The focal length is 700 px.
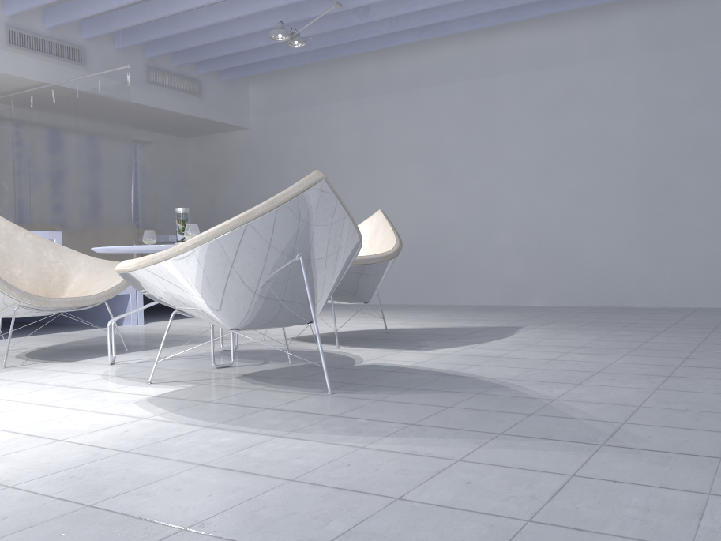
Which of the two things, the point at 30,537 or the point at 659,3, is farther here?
the point at 659,3

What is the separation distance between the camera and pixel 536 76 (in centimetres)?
630

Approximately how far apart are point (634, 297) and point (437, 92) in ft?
8.81

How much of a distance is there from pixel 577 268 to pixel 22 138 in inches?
194

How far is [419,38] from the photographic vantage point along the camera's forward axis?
21.0ft

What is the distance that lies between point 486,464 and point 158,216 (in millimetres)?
7283

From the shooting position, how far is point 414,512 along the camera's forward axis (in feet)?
4.01

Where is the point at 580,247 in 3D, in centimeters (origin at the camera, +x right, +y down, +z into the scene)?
(194, -20, 613)

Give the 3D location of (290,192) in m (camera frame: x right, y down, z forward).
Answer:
(-0.23, -0.26, 2.33)

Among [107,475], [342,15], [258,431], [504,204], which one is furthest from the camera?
[504,204]

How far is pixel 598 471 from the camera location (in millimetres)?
1423

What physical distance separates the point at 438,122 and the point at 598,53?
1586 millimetres

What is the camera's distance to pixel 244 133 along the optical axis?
8132 mm

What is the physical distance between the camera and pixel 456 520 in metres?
1.18

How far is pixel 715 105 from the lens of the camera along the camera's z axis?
554 cm

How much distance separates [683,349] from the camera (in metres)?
3.20

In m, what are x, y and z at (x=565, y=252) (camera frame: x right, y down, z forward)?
(1.83, -0.16, 6.20)

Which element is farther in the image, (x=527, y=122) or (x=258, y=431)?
(x=527, y=122)

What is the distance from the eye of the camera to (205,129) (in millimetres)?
8097

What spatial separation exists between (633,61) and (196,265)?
4.85 meters

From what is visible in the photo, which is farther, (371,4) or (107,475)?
(371,4)

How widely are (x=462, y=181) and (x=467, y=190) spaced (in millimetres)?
109

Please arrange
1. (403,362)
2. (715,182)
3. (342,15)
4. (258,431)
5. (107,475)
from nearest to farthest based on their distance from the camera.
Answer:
(107,475), (258,431), (403,362), (715,182), (342,15)
